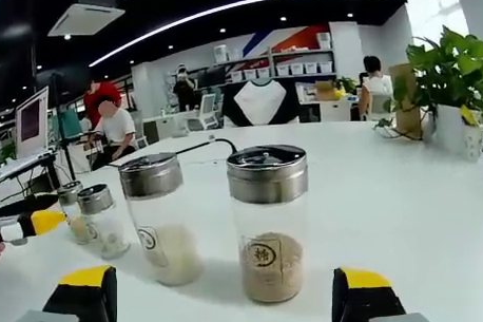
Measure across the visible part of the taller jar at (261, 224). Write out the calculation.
Actual span ~ 4.8 cm
Opposite edges: (235, 226), (306, 222)
Span in pixels = sqrt((306 - 235)**2 + (226 - 222)**2) = 71 px
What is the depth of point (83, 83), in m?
1.664
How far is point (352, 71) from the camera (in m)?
3.859
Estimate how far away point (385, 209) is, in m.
0.246
